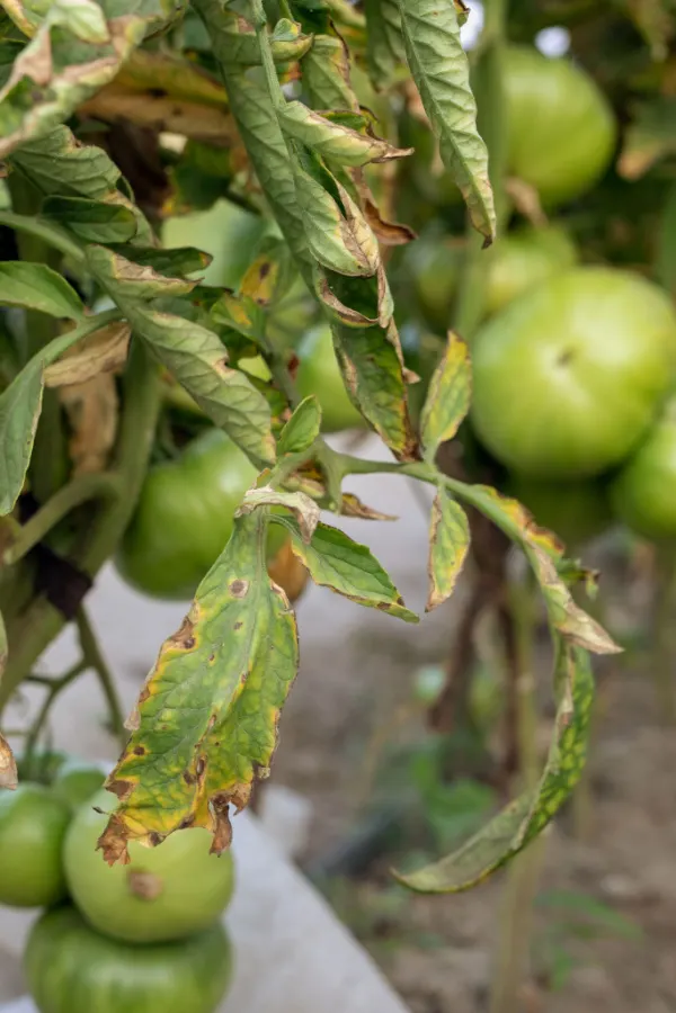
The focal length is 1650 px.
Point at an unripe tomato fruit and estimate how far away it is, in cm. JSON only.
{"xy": [186, 517], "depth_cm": 65.7}
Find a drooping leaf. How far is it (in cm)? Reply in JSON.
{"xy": [207, 704], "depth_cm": 45.5}
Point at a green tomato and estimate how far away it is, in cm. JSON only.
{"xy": [147, 880], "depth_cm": 65.2}
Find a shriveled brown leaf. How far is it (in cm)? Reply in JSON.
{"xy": [91, 422], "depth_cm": 62.0}
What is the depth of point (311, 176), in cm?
45.5
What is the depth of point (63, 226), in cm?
49.7
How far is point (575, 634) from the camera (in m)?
0.540
